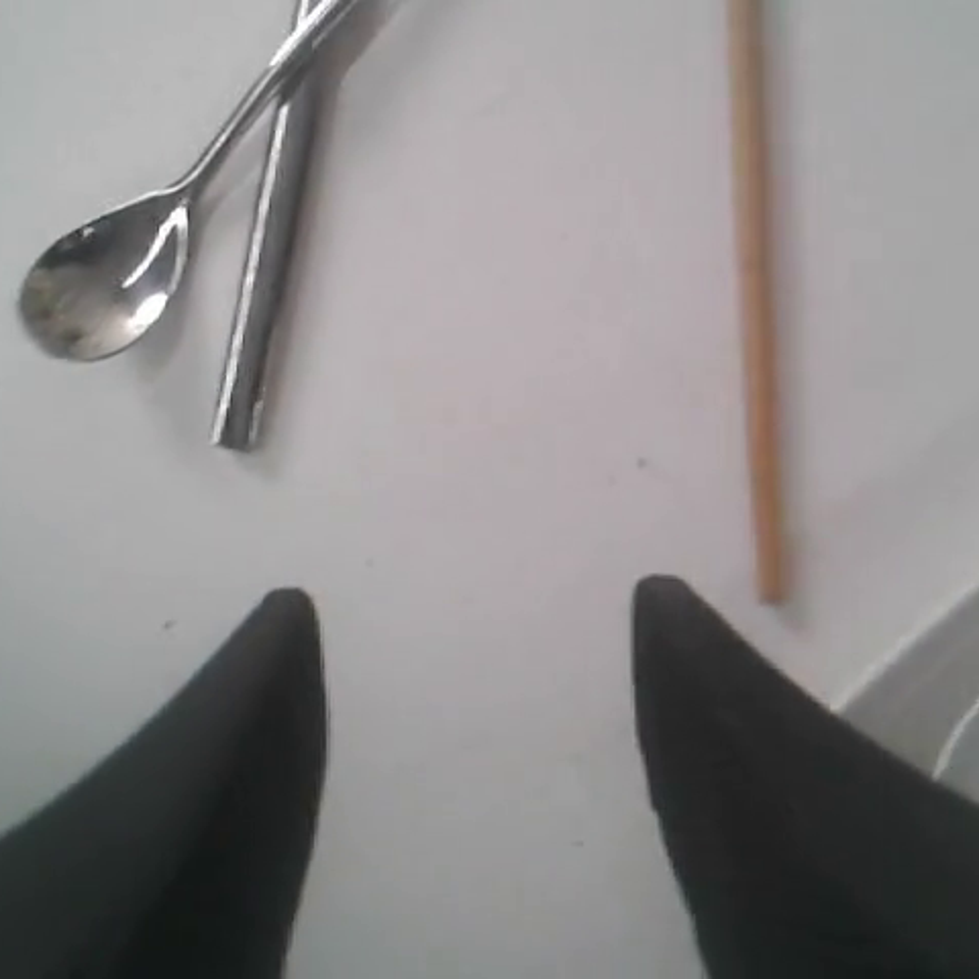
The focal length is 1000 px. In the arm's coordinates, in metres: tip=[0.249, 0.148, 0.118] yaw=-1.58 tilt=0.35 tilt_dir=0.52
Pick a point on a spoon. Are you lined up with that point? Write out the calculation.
Spoon: pixel (115, 278)
Spot straight below the gripper: (535, 549)
Gap right in the image ≈ -0.105 m
Gap up in the image ≈ 0.063 m
Image right, in the arm's axes = (cos(yaw), sin(yaw)) = (cos(-1.58), sin(-1.58)) = (-0.009, -1.000)
Image up, in the arm's axes = (-sin(yaw), cos(yaw)) = (1.000, -0.009)
Move = gap right * image right + gap up * image up = -0.105 * (-0.009, -1.000) + 0.063 * (1.000, -0.009) = (0.064, 0.104) m
Goal = tip + move = (0.249, 0.148) + (0.064, 0.104) = (0.313, 0.252) m
Length of the move = sqrt(0.064^2 + 0.104^2) = 0.122 m
Lined up (within 0.02 m)? 0.122 >= 0.02, so no
